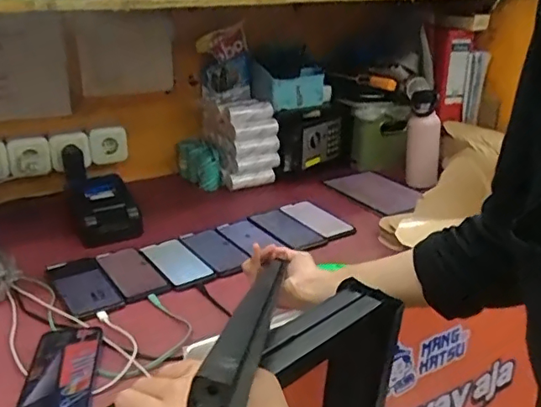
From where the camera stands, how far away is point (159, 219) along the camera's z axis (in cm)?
107.1

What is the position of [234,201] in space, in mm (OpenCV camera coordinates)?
(-79, -5, 1185)

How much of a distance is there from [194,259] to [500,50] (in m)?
0.830

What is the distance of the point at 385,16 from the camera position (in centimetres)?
120.0

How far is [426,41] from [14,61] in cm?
88.3

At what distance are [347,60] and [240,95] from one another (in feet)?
0.852

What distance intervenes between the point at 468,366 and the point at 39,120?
966 mm

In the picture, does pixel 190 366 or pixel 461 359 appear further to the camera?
pixel 461 359

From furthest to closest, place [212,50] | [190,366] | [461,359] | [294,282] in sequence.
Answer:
[212,50] > [461,359] > [294,282] > [190,366]

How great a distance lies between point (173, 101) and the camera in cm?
129.8

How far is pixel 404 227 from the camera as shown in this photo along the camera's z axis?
35.67 inches

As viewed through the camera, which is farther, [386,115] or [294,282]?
[386,115]

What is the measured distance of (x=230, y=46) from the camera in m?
1.185

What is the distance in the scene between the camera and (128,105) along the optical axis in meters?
1.215

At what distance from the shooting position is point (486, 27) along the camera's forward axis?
3.884 feet

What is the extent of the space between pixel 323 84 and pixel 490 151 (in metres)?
0.412

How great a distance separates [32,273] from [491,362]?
736 mm

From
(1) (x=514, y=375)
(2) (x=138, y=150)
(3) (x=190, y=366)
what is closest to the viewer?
(3) (x=190, y=366)

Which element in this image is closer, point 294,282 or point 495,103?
point 294,282

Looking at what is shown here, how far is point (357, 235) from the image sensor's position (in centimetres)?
100.7

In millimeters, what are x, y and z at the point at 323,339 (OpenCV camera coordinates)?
(38, 99, 387)

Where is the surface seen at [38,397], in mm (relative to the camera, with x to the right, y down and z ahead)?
(-261, 217, 599)

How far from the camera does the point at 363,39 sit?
47.97 inches
